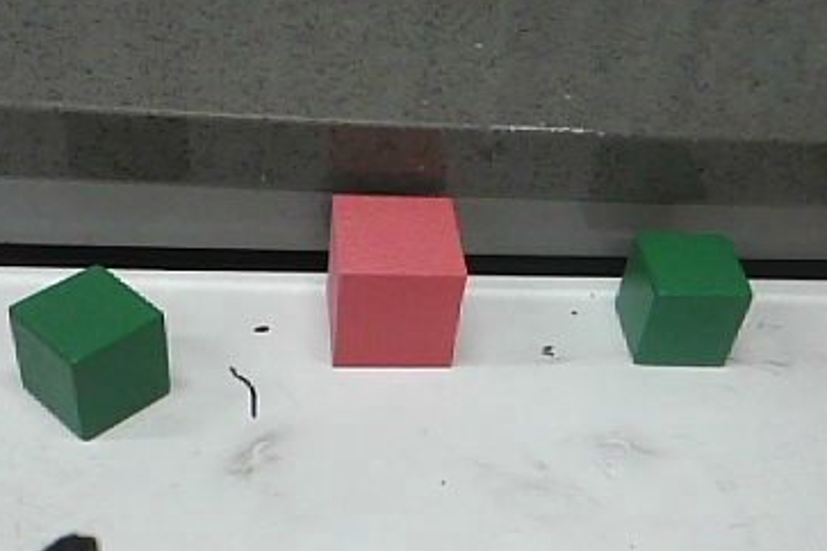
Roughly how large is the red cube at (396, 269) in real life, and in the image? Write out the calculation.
True span ~ 8.2 cm
Edges: (396, 196), (396, 365)
Span in the image = 365 - 196 = 169 px
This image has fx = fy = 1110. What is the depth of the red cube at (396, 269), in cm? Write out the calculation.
Depth = focal length * true span / span in the image = 1110 * 8.2 / 169 = 53.9 cm
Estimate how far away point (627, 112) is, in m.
0.561
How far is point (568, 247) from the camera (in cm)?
60.3
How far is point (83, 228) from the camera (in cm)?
57.0
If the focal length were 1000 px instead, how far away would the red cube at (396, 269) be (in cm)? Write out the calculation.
Depth = focal length * true span / span in the image = 1000 * 8.2 / 169 = 48.5 cm
